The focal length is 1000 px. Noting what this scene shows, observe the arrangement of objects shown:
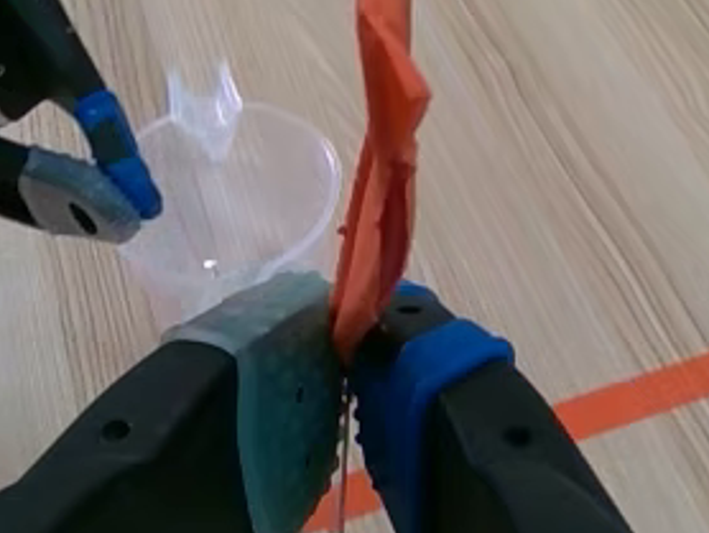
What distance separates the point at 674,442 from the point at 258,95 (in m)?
0.28

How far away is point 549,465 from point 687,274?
16.02 inches

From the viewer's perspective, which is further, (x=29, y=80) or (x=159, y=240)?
(x=159, y=240)

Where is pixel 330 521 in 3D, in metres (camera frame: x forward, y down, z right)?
(0.409, 0.105, -0.009)

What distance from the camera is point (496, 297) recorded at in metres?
0.47

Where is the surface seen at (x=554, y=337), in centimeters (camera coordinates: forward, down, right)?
(45.1, 3.3, 9.2)

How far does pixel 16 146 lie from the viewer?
0.873 ft

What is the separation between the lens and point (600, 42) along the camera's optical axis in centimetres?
55.7

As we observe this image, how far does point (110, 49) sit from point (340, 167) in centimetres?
15.8

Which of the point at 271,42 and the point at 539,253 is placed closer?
the point at 539,253

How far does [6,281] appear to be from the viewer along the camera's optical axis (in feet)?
1.60

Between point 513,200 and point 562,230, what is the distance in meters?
0.03

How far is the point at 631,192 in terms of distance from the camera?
49.6cm

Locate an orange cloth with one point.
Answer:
[383, 70]

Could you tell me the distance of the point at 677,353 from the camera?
442mm

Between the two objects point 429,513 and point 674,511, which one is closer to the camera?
point 429,513

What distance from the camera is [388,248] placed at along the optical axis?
0.11m

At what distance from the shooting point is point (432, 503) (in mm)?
103
